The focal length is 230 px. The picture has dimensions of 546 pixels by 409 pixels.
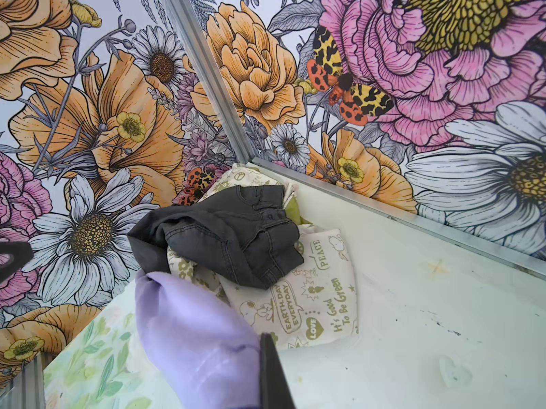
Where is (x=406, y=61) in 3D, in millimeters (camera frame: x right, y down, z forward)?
(166, -167, 309)

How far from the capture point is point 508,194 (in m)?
0.332

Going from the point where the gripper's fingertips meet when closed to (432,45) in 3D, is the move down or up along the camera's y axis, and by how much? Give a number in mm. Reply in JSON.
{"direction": "up", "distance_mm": 223}

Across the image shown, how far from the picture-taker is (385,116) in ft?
1.226

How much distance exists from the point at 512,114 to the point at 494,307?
0.233 metres

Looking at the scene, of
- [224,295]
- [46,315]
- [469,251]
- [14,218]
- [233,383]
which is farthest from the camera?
[46,315]

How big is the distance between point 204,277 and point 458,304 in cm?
37.4

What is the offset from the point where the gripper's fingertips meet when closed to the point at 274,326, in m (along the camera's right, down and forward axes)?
(0.008, 0.114, 0.238)

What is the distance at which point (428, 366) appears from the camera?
0.999ft

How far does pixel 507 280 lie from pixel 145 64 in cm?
73.1

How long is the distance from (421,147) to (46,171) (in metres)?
0.670

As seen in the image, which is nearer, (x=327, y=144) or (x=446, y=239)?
(x=446, y=239)

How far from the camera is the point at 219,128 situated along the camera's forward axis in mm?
669

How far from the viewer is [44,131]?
405mm

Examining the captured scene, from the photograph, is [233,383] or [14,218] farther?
[14,218]

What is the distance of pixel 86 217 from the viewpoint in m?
0.492

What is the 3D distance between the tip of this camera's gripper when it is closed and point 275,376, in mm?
26

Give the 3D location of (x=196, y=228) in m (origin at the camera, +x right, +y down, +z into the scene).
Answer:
(-0.128, 0.038, 0.369)

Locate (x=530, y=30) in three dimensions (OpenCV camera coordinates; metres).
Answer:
(0.230, -0.146, 0.231)

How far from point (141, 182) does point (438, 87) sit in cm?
59.6

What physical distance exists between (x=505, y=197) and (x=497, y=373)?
21.1 cm

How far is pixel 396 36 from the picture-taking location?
0.299 metres

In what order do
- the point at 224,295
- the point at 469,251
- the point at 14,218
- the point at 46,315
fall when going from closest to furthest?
the point at 224,295
the point at 469,251
the point at 14,218
the point at 46,315

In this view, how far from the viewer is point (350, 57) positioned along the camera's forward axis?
35.0 cm

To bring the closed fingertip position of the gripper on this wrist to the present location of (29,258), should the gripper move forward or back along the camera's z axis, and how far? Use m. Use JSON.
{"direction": "forward", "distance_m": 0.091}

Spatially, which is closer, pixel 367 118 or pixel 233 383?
pixel 233 383

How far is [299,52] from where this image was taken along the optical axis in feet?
1.323
